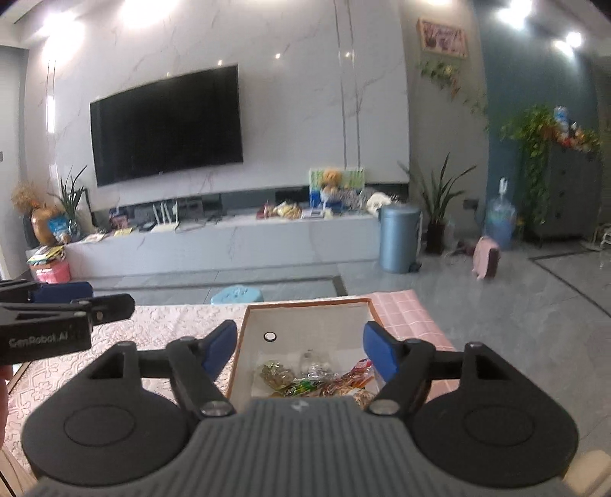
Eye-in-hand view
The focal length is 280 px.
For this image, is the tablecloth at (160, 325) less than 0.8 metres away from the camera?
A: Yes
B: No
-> A
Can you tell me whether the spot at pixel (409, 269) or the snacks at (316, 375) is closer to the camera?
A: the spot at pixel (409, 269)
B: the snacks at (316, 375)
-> B
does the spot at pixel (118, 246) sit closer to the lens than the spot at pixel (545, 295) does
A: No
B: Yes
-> A
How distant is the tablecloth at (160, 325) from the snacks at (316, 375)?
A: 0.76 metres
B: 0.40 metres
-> B
